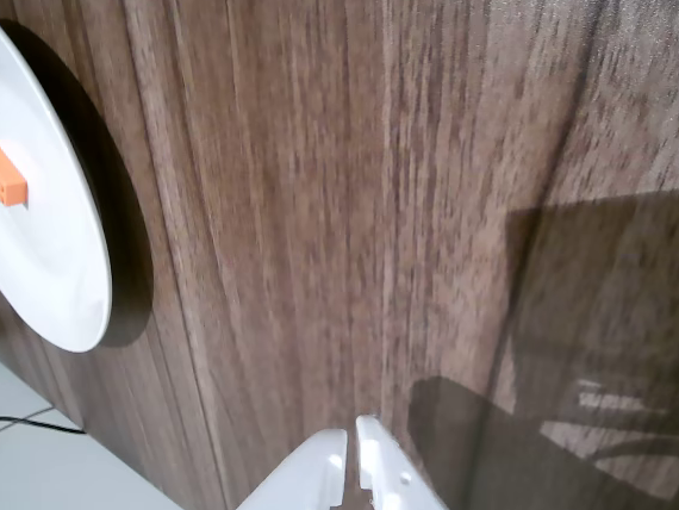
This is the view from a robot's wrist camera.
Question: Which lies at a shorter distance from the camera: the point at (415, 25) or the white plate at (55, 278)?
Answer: point at (415, 25)

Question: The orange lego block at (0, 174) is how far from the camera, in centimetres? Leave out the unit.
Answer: 20.1

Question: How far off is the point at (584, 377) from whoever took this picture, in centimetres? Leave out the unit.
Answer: 10.5

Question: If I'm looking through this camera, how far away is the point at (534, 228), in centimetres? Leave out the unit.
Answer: 10.0

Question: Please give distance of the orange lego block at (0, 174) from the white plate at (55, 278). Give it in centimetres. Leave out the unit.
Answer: 6.0

